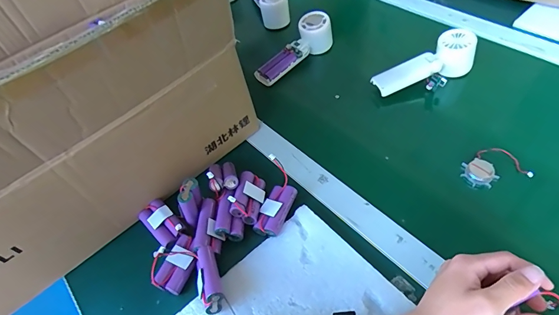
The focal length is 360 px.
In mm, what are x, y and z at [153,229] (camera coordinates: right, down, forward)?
(-160, 90, 449)

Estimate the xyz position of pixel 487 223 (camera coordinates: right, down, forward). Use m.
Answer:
(0.500, 0.160, 0.856)

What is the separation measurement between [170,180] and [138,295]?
5.66 inches

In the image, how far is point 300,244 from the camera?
1.360 feet

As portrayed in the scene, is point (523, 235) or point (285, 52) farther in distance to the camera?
point (523, 235)

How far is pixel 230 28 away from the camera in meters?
0.400

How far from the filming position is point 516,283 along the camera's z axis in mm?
288

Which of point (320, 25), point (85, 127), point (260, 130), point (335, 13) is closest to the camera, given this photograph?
point (85, 127)

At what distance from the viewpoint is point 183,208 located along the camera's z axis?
42.1cm

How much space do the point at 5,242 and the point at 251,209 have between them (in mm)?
254

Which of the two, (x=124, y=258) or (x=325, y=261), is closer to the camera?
(x=325, y=261)

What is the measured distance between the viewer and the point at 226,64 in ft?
1.401

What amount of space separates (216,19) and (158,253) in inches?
10.34

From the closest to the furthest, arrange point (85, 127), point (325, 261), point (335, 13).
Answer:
point (85, 127)
point (325, 261)
point (335, 13)

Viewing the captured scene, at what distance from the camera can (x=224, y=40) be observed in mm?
405

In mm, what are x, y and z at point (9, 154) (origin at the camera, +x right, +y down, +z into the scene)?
(-231, -3, 305)

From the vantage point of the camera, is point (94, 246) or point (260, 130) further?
point (260, 130)

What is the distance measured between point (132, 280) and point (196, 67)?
26.4 cm

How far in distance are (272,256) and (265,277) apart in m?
0.026

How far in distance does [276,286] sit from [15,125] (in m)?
0.288

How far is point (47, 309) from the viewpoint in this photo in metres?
1.265

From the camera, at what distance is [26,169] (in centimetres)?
32.6

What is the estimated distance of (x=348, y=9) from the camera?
1.076m
